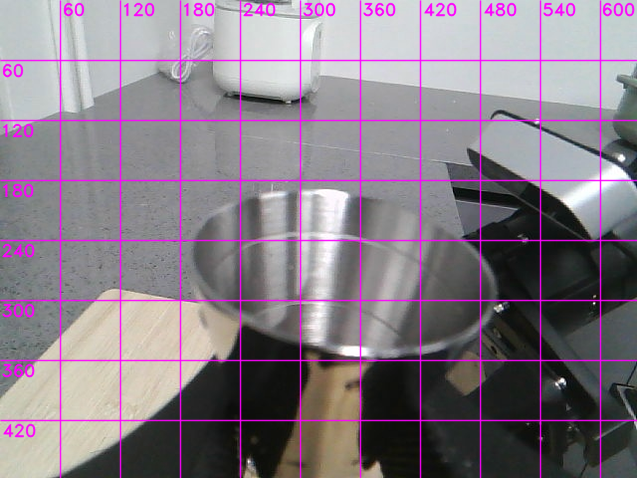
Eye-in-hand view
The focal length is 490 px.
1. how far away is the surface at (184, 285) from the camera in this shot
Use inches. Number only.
16.3
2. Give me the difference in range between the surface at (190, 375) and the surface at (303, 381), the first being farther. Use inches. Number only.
9.2
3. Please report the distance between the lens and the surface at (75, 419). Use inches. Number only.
10.5
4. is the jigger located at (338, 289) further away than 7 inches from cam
Nope
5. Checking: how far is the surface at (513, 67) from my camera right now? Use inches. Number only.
49.3
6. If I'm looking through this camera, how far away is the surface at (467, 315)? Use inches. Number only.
3.6
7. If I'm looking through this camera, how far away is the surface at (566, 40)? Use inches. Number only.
47.7
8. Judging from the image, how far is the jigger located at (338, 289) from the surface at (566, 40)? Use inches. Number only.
52.2
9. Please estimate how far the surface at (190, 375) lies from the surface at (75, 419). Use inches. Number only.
2.5
